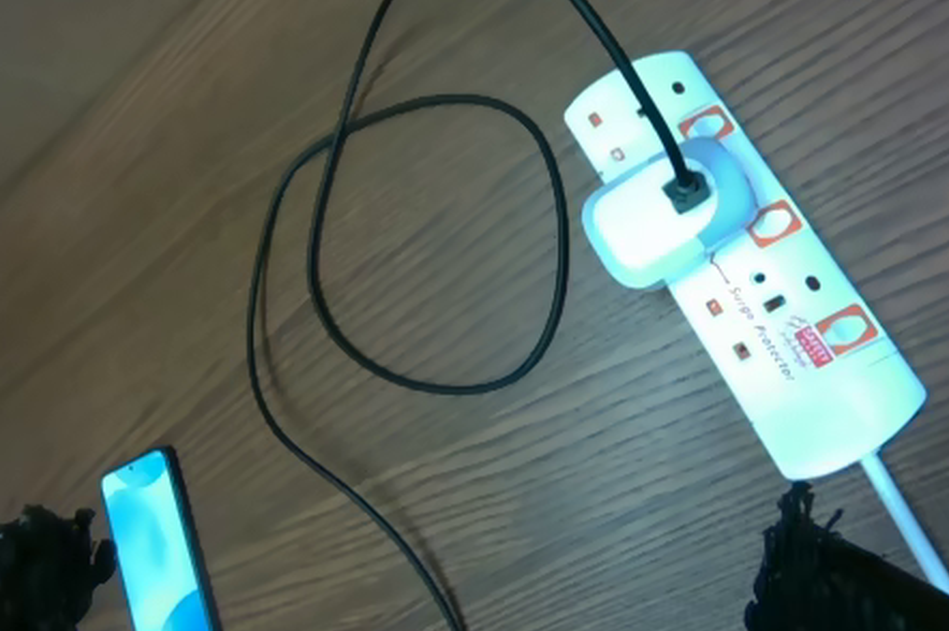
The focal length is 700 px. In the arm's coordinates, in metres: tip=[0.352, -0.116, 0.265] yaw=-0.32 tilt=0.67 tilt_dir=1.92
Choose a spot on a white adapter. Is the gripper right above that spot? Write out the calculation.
White adapter: pixel (651, 213)
Going straight down, the gripper lands at: (682, 411)
Offset right in the image ≈ -0.004 m
Offset up in the image ≈ 0.087 m
Image right, in the arm's axes = (cos(yaw), sin(yaw)) = (cos(-0.32), sin(-0.32)) = (0.949, -0.315)
Image up, in the arm's axes = (-sin(yaw), cos(yaw)) = (0.315, 0.949)
Move = offset right × image right + offset up × image up = -0.004 × (0.949, -0.315) + 0.087 × (0.315, 0.949) = (0.024, 0.084) m
Target = tip + move = (0.352, -0.116) + (0.024, 0.084) = (0.376, -0.032) m
Length of the move = √(0.024² + 0.084²) = 0.087 m
Lined up (within 0.02 m)? 0.087 ≥ 0.02, so no
